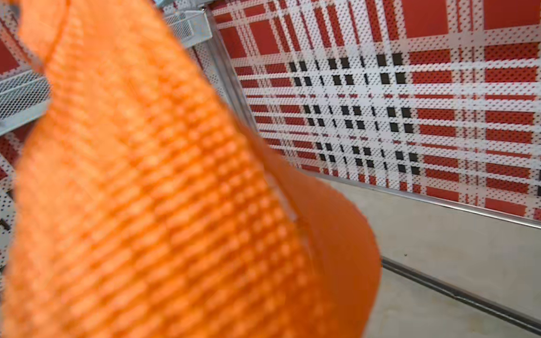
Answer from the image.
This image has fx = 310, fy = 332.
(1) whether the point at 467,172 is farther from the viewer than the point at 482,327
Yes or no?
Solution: Yes
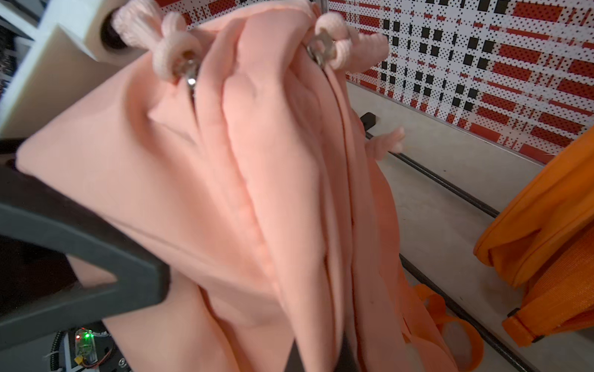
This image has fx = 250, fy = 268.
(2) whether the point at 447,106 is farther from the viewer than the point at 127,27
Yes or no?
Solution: Yes
